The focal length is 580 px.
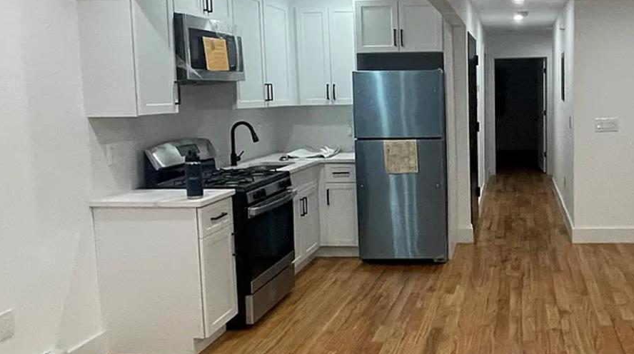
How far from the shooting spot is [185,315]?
348 centimetres

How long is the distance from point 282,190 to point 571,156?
8.91 ft

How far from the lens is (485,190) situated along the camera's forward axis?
791 cm

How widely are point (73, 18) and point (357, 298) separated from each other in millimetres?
2371

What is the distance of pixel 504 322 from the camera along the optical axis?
3398 millimetres

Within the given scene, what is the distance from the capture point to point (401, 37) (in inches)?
186

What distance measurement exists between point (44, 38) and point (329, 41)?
2.43 metres

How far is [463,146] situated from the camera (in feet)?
16.8

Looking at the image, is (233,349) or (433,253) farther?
(433,253)

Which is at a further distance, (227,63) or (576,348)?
(227,63)

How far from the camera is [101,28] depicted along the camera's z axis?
351 centimetres

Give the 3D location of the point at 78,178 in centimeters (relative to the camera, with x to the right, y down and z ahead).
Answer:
(-118, 0, 352)

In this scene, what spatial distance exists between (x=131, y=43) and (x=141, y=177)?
0.89m

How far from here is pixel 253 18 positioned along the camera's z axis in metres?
4.77

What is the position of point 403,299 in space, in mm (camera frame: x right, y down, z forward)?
(628, 848, 4015)

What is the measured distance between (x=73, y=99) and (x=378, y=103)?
204 centimetres

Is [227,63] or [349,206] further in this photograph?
[349,206]

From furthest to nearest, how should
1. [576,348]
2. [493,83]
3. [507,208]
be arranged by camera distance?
[493,83], [507,208], [576,348]

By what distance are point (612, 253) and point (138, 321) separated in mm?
3548

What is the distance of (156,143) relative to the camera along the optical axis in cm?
413

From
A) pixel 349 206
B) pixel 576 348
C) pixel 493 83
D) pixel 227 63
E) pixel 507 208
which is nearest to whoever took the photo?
pixel 576 348

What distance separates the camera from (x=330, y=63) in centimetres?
524

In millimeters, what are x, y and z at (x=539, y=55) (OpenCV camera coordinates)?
(3707, -2044, 8972)
